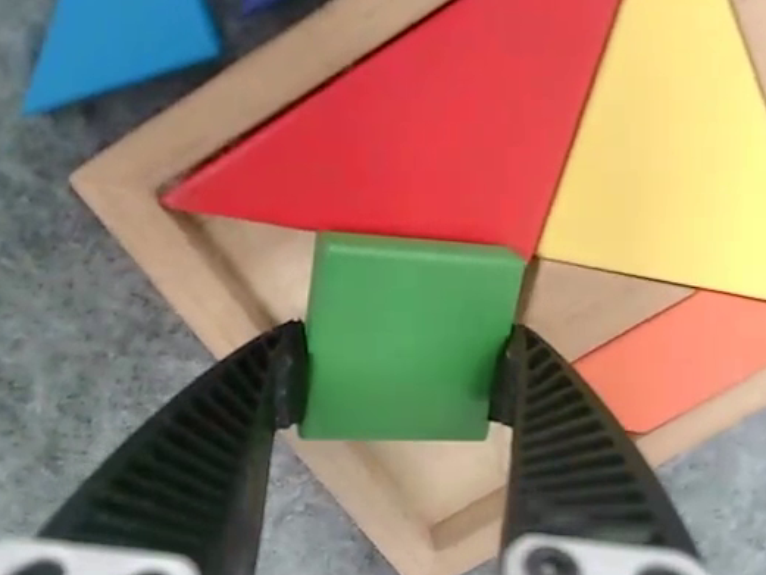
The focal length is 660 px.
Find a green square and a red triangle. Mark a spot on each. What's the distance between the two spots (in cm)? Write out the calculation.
Green square: at (410, 316), depth ≈ 12.2 cm
Red triangle: at (425, 122), depth ≈ 12.0 cm
Offset across the image ≈ 3.5 cm
Depth offset = 12.2 − 12.0 = 0.2 cm
Distance = √(offset across the image² + depth offset²) = √(3.5² + 0.2²) = 3.5 cm
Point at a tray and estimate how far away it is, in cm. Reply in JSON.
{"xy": [396, 528], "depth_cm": 15.4}
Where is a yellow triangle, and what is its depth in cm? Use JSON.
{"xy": [674, 137], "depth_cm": 12.9}
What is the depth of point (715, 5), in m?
0.121
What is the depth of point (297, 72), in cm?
11.4
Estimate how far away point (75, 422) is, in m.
0.140
